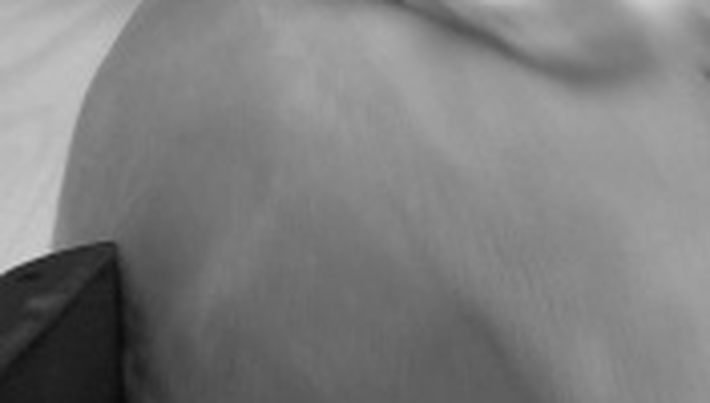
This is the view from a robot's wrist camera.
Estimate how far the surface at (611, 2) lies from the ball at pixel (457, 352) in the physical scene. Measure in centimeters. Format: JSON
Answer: {"result_cm": 3.8}
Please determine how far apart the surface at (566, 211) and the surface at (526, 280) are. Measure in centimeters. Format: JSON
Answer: {"result_cm": 0.8}
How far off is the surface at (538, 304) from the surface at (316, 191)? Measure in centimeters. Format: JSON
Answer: {"result_cm": 2.2}
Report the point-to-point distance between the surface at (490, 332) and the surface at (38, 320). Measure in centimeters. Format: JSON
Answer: {"result_cm": 3.8}
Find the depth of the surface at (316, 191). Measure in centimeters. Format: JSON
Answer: {"result_cm": 7.2}
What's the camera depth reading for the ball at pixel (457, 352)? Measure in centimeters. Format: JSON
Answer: {"result_cm": 6.8}
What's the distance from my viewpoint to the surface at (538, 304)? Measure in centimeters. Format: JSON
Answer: {"result_cm": 7.7}
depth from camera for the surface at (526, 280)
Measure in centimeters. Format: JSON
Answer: {"result_cm": 7.7}
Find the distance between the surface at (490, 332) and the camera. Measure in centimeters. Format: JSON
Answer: {"result_cm": 7.3}
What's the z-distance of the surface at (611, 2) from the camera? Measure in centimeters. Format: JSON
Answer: {"result_cm": 8.3}
